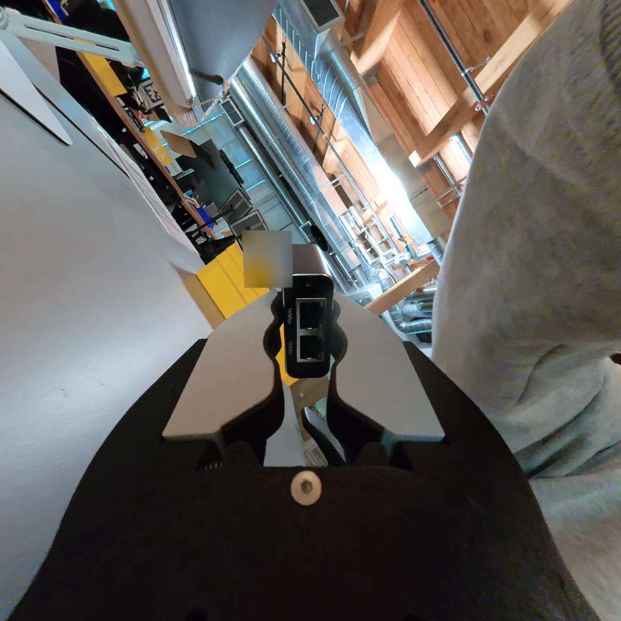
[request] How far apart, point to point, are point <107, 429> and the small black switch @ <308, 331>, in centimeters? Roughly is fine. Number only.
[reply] 9
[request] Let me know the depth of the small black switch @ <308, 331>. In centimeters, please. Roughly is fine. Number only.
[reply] 12
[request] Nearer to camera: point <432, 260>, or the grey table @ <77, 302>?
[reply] grey table @ <77, 302>
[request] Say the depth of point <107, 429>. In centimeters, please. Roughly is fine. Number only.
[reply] 11
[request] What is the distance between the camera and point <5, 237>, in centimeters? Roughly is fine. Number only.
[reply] 12
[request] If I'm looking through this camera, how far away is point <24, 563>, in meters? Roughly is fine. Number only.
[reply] 0.06
